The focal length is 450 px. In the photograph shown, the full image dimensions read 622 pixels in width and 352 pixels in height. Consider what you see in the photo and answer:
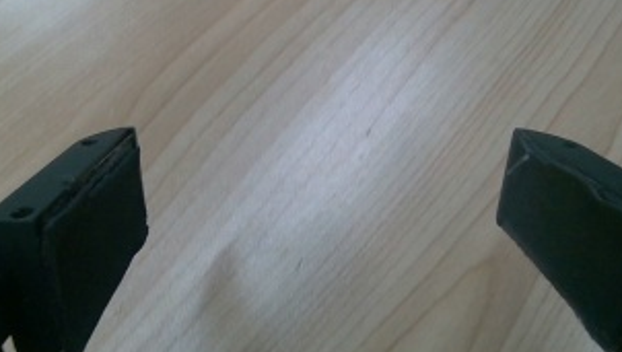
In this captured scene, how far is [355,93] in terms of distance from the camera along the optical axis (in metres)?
0.159

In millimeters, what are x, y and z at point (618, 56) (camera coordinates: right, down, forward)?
(111, -43, 162)

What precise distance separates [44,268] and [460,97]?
13.7cm

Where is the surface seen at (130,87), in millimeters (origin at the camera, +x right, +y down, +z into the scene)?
(-67, -33, 163)

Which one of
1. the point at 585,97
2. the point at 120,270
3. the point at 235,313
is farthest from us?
the point at 585,97

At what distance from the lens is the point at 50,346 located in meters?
0.070

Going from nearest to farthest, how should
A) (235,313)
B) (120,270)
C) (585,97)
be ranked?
1. (120,270)
2. (235,313)
3. (585,97)

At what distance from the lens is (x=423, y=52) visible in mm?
165

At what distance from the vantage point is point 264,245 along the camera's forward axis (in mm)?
139

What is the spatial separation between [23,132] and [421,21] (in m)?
0.153

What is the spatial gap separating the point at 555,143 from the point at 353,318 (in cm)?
7.2

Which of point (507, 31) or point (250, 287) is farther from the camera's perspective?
point (507, 31)

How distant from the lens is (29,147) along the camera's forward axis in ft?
0.506

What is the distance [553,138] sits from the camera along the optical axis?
93 mm

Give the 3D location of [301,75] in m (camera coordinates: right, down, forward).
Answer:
(-0.004, -0.037, 0.163)

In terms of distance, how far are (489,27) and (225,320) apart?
14.0cm

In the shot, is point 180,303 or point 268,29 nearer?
point 180,303

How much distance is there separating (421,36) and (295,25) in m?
0.048

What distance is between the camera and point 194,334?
0.130 metres

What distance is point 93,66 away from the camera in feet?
0.546

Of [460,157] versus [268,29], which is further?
[268,29]

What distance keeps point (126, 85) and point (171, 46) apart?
23 mm

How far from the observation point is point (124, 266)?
0.296 ft
